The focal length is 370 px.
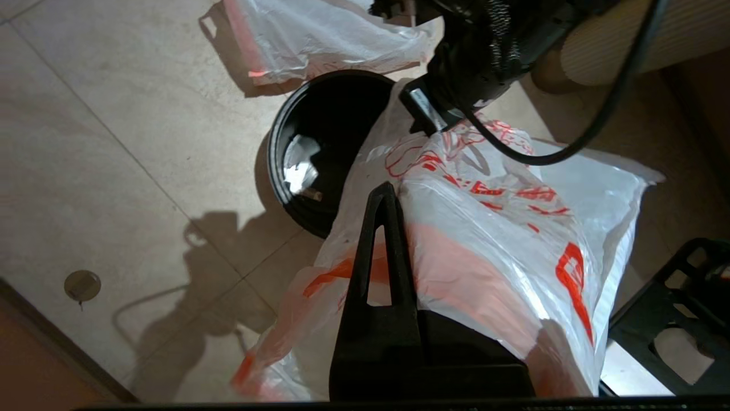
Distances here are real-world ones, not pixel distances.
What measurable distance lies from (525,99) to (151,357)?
3.327 feet

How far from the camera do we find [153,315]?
0.734 m

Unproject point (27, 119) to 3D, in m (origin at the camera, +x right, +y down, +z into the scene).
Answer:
(-0.599, -0.164, 0.662)

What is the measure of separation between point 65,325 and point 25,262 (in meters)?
0.134

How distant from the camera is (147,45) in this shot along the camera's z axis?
2.298 ft

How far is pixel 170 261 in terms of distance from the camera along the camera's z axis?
0.735 metres

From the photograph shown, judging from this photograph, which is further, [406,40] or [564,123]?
[564,123]

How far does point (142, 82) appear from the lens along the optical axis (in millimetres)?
702

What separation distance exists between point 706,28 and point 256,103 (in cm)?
78.0

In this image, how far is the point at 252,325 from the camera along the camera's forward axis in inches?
30.71

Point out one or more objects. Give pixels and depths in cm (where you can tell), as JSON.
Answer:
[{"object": "full trash bag", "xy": [319, 33], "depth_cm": 57.9}, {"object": "bin", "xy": [325, 132], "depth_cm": 76.9}, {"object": "new bag", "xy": [502, 229]}]

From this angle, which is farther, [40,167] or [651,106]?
[651,106]

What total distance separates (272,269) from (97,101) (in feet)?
1.493

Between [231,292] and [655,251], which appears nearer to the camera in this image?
[231,292]

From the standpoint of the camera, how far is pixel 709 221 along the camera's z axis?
107.3 centimetres

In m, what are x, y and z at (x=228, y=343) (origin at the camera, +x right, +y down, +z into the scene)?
(-0.280, 0.274, 0.771)

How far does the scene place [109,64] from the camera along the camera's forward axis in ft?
2.253

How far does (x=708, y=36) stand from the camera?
593 mm
